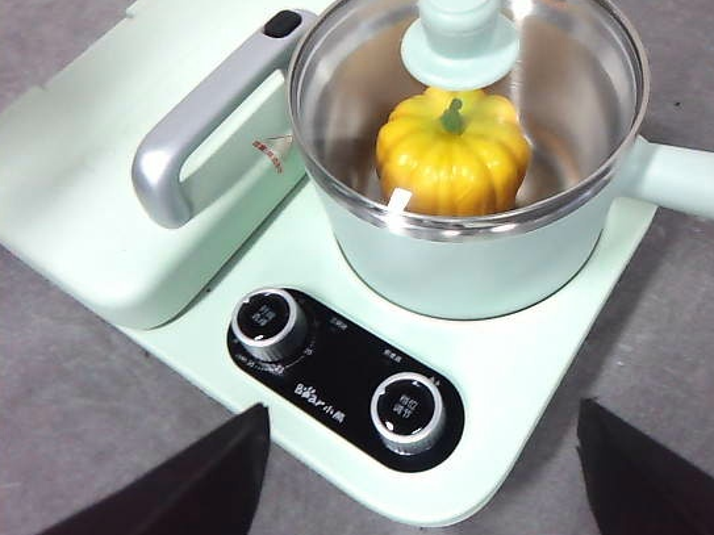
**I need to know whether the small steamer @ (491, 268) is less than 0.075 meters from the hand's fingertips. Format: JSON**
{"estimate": false}

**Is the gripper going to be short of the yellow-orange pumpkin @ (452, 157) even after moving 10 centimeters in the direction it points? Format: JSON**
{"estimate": true}

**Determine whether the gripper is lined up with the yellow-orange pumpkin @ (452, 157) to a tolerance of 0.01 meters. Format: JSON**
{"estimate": false}

